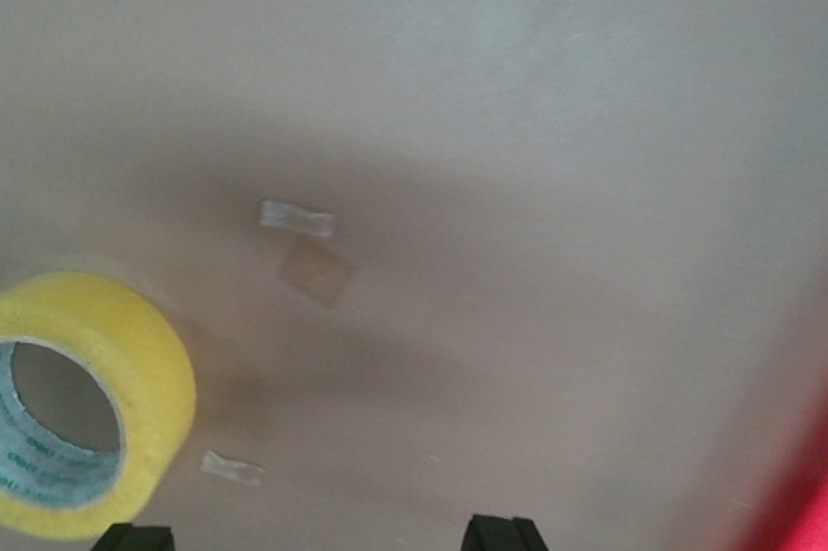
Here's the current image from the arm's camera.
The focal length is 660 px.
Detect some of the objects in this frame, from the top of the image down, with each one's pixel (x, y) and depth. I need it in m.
1. clear tape piece: [277, 213]; 0.282 m
2. clear tape piece: [235, 470]; 0.324 m

